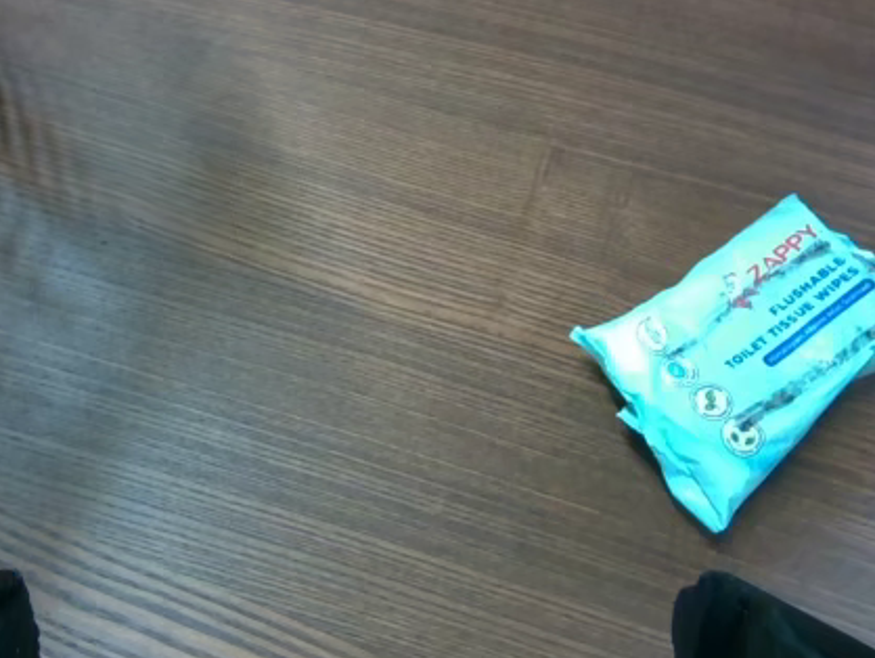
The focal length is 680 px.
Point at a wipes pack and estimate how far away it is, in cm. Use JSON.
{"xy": [790, 315], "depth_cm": 24.2}
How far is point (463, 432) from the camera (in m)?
0.263
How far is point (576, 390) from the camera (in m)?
0.268
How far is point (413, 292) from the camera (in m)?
0.280
